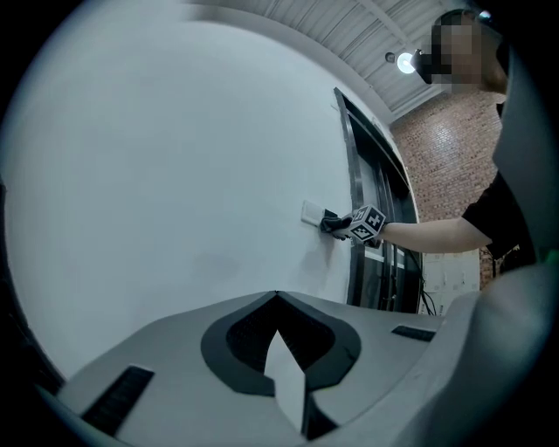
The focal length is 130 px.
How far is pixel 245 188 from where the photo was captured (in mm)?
382

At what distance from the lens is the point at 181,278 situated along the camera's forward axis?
0.255m

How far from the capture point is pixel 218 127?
386mm

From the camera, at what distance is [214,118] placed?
38.4 cm

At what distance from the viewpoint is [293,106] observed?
628mm

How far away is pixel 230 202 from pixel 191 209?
10.4 cm

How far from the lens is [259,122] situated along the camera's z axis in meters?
0.474

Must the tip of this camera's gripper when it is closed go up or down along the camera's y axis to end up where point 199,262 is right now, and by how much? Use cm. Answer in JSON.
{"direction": "down", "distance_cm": 5.0}

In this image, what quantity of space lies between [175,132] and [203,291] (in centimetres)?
48.1

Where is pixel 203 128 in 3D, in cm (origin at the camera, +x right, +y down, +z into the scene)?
(-25.9, -30.9, 35.7)

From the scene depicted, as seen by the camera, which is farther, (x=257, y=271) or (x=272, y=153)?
(x=272, y=153)

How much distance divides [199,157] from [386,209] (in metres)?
1.588

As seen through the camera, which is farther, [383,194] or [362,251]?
[383,194]

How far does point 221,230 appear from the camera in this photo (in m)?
0.326

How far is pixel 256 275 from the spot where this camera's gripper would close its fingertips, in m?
0.260

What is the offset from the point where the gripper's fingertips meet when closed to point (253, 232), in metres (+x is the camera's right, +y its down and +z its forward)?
(-0.081, -0.018, 0.255)

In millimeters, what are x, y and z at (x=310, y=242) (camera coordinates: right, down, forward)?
(106, 77, 447)

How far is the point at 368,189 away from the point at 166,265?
1530 mm

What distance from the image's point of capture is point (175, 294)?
0.787 feet

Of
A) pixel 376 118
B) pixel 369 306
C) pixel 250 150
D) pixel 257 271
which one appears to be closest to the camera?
pixel 257 271

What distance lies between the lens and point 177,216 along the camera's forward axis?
0.926 ft

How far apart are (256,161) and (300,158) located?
20.3 centimetres

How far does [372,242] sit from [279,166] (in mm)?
413

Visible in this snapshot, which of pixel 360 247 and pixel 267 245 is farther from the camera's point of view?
pixel 360 247

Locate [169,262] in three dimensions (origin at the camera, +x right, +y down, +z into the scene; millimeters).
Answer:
(-259, 100, 252)

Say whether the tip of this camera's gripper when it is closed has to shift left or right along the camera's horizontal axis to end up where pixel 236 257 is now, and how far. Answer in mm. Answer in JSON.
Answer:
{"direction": "left", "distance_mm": 121}

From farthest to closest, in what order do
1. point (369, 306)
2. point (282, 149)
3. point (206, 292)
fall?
point (369, 306), point (282, 149), point (206, 292)
